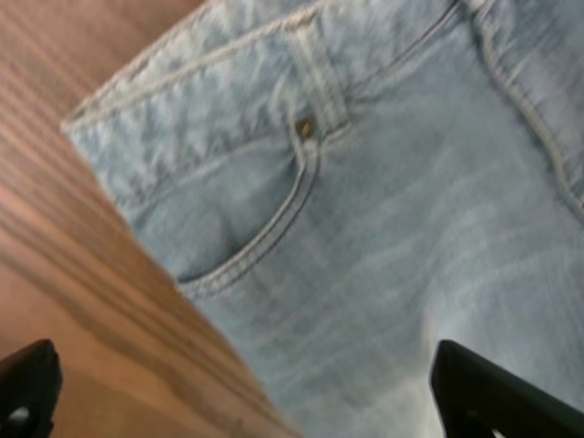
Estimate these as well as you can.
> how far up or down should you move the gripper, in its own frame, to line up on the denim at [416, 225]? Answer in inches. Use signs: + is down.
1.1
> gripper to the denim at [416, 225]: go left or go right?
right
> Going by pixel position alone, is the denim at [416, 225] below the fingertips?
no
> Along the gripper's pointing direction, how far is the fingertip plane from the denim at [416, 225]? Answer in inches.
4.9
